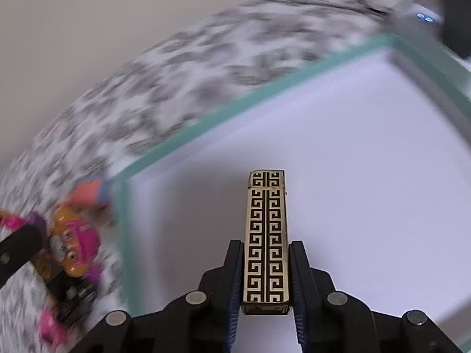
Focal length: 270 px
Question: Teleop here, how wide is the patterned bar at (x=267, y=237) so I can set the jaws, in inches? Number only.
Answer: 0.7

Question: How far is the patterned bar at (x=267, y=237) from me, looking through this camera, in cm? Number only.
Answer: 11.6

